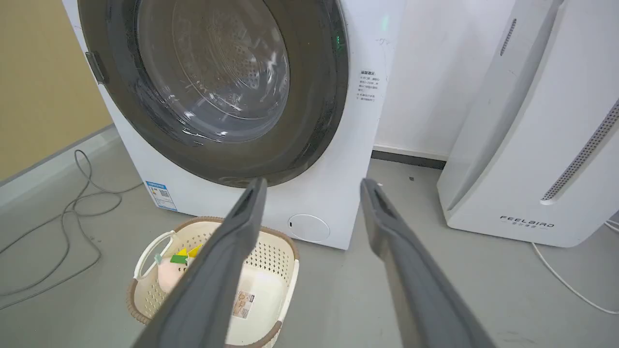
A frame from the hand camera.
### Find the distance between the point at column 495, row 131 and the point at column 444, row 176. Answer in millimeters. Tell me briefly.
Somewhere around 284 millimeters.

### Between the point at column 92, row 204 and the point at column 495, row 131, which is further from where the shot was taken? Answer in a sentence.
The point at column 92, row 204 is deeper.

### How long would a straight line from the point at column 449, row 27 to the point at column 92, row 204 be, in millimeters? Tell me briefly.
Approximately 1288 millimeters.

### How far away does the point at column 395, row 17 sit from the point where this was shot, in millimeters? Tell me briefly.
Looks like 310 millimeters.

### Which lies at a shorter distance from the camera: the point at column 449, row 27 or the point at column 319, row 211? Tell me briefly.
Closer: the point at column 319, row 211

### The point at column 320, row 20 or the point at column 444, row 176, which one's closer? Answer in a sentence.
Pretty sure it's the point at column 320, row 20.

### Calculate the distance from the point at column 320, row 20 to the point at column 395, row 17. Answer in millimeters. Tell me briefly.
Approximately 102 millimeters.

